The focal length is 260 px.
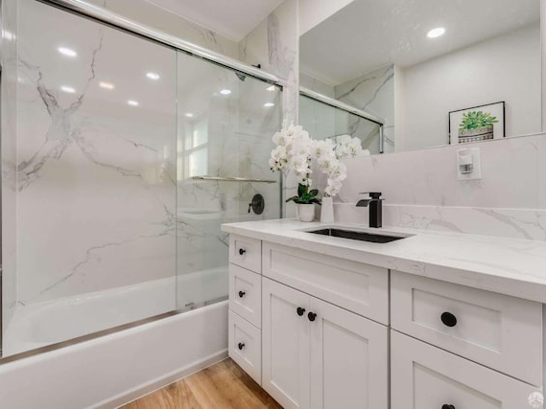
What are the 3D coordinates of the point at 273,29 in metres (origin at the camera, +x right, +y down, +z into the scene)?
(0.00, -1.30, 1.93)

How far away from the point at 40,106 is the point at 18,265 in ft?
3.01

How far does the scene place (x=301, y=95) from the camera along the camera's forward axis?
67.7 inches

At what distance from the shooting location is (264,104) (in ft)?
6.26

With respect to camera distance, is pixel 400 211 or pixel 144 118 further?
pixel 144 118

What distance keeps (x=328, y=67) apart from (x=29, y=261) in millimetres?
2078

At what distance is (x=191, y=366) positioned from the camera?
4.69 feet

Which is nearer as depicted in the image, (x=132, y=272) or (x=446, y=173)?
(x=446, y=173)

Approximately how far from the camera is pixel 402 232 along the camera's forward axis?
3.51ft

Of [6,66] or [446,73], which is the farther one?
[6,66]

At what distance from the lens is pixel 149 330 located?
4.31ft

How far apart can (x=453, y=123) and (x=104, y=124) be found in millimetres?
2015

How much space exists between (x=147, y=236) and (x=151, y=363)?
914mm

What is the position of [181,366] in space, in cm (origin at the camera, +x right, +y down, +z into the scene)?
(-47, 85, 140)

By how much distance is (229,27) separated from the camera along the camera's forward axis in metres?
2.12

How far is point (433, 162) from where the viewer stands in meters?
1.09

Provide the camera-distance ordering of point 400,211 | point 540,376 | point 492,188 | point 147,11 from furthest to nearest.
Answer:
1. point 147,11
2. point 400,211
3. point 492,188
4. point 540,376

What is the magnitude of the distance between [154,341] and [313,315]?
35.0 inches

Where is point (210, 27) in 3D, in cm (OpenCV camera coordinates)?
(-49, -141, 211)

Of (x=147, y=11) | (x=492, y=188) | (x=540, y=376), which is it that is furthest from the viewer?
(x=147, y=11)

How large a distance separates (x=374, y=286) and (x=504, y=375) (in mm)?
305

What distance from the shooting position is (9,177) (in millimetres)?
1507

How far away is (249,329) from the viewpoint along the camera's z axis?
4.08ft
